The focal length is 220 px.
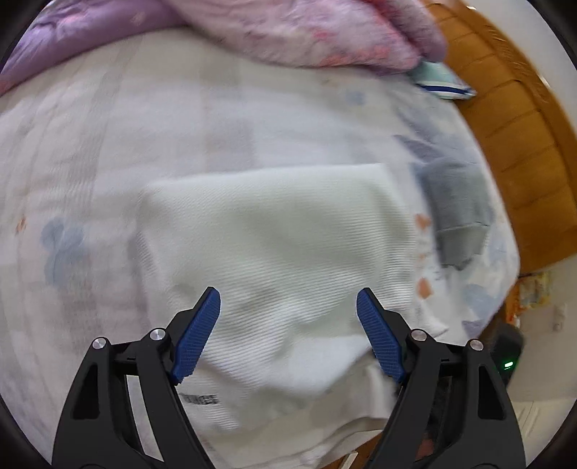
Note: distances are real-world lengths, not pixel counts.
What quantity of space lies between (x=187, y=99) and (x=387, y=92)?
1.619 ft

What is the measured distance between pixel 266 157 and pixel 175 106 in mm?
143

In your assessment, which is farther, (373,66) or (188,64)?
(373,66)

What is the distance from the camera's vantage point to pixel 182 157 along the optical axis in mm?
211

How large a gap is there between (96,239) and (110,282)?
0.044 m

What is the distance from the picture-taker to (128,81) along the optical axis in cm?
20.5

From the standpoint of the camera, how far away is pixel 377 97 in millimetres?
420

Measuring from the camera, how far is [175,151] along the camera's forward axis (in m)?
0.210

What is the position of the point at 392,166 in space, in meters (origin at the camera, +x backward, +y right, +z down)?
(-0.348, 0.184, -0.118)

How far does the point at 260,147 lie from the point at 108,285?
224 mm

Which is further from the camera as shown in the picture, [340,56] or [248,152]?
[340,56]

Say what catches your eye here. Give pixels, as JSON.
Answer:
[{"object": "white garment", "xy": [274, 245]}]

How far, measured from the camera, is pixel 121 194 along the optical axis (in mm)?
175

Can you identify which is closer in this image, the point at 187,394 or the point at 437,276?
the point at 187,394

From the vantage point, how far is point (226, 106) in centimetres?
25.4

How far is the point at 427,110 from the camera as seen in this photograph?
54.5 centimetres

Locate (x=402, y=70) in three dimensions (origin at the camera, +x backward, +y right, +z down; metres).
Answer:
(-0.477, 0.352, -0.501)

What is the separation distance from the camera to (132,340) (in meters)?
0.143
